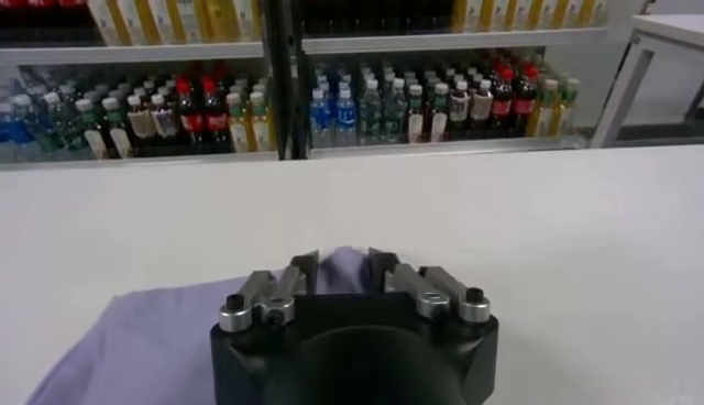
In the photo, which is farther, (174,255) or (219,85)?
(219,85)

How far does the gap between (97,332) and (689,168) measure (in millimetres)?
426

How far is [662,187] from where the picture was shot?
27.5 centimetres

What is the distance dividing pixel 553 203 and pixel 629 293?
0.268ft

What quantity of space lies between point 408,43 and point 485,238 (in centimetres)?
91.0

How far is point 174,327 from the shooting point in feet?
0.594

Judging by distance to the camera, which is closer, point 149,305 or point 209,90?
point 149,305

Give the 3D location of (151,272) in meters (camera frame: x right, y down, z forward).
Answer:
(-0.119, 0.038, 0.211)

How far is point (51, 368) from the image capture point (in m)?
0.165

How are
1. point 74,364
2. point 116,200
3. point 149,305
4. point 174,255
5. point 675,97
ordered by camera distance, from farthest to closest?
point 675,97, point 116,200, point 174,255, point 149,305, point 74,364

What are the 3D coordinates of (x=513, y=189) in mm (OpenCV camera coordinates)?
(118, -13, 274)

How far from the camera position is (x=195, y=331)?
17.9cm

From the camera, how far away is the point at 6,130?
1.052 meters

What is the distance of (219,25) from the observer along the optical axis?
0.983m

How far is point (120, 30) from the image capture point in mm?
960

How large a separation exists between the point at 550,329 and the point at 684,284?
0.090m

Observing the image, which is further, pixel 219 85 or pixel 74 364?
pixel 219 85

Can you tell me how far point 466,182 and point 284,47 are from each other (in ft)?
2.601

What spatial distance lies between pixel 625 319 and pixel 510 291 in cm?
5.5

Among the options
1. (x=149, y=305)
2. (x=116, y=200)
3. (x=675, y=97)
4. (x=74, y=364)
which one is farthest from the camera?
(x=675, y=97)

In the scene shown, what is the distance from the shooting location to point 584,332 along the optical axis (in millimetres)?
176

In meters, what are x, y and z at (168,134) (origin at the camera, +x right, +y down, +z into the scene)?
(-0.571, -0.219, 1.106)

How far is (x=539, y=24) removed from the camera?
40.80 inches
